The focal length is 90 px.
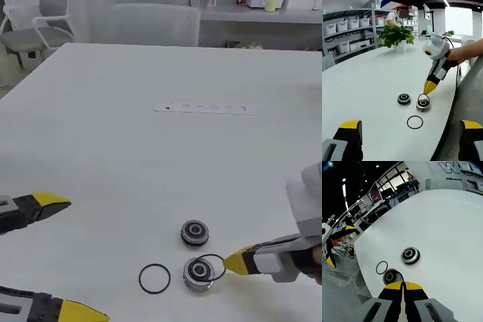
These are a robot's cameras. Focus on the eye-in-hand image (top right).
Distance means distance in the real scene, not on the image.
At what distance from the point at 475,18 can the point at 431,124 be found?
6.276m

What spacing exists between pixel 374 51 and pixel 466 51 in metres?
1.150

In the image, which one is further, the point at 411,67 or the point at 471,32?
the point at 471,32

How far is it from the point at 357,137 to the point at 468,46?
0.366 metres

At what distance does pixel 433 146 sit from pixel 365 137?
0.170 m

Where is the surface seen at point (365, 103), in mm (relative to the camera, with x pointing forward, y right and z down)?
(320, -139, 84)

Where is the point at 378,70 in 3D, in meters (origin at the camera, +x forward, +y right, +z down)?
(0.573, -0.153, -0.060)

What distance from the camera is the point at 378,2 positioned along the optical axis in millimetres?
2114

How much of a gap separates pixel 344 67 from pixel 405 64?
573 millimetres

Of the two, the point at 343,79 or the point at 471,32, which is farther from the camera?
the point at 471,32

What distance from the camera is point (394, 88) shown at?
384 mm

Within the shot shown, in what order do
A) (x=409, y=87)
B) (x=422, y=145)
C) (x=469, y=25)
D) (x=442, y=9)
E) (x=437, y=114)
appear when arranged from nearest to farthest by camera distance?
(x=422, y=145) → (x=437, y=114) → (x=409, y=87) → (x=469, y=25) → (x=442, y=9)

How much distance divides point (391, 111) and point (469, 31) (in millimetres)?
6016

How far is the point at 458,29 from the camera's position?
4204 millimetres

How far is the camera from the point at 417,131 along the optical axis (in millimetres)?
211

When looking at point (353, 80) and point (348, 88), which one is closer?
point (348, 88)

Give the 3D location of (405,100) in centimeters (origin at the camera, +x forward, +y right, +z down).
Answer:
(29.2, 0.9, 6.3)

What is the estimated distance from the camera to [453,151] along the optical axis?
0.452 ft

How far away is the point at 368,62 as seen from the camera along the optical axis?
0.752 metres

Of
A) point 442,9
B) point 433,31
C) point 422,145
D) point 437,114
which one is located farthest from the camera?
point 442,9

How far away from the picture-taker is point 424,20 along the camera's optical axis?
190.57 inches

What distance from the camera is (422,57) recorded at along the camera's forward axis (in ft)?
2.367

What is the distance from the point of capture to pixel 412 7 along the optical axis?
3752 millimetres
